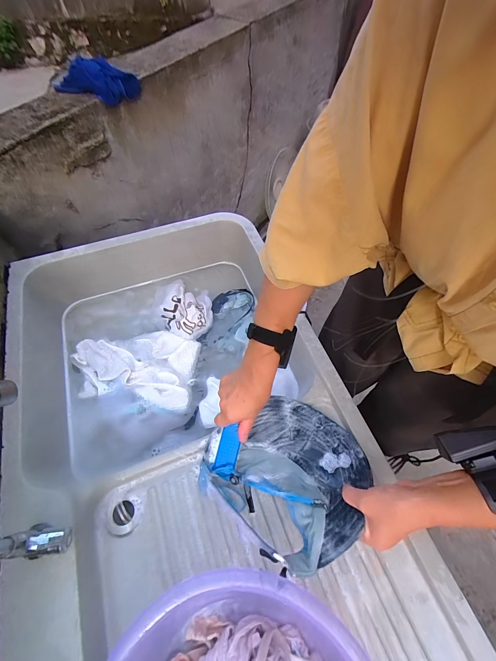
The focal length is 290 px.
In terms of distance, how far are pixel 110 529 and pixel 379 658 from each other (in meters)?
0.407

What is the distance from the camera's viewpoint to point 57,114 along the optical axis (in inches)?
27.37

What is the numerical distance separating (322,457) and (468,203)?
0.384m

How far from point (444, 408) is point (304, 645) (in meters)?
0.398

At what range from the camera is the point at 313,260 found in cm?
32.3

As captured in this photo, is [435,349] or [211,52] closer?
[435,349]

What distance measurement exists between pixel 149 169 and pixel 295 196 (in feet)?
2.991

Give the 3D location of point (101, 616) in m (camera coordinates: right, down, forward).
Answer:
(-0.203, 0.396, 0.398)

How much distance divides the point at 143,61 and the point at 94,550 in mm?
1279

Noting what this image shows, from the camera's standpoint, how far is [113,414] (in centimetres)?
62.2

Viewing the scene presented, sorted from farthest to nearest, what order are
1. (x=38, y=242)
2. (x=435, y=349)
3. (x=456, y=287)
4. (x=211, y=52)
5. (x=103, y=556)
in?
(x=211, y=52) → (x=38, y=242) → (x=103, y=556) → (x=435, y=349) → (x=456, y=287)

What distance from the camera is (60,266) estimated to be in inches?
26.61

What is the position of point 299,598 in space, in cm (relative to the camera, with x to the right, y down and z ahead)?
(5.6, 29.2, 31.3)

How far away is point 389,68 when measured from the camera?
0.191 metres

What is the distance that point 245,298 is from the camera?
0.783m

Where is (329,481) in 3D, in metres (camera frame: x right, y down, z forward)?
(0.120, 0.221, 0.421)

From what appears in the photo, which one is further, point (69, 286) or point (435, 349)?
point (69, 286)

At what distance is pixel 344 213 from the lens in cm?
27.8

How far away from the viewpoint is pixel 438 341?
1.288 ft

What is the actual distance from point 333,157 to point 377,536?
41.5 cm

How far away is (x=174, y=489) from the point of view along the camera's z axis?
0.476 m

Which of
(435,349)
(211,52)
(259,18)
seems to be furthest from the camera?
(259,18)

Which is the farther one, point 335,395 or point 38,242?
point 38,242
